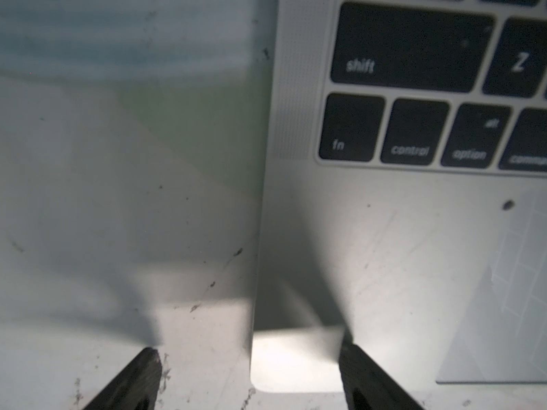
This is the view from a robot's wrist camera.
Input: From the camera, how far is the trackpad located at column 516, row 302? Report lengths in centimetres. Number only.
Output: 9.9
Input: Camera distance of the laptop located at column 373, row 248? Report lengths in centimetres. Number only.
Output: 8.4
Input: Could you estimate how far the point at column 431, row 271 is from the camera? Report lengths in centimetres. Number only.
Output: 9.0
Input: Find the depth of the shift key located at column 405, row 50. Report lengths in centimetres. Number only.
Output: 6.5
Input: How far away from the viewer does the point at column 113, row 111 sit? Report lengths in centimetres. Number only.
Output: 6.5
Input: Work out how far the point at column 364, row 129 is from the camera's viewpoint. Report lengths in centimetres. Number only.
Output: 7.0
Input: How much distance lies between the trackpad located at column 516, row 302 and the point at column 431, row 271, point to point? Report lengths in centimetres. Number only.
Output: 4.1
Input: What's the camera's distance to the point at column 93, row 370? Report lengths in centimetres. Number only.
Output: 9.2
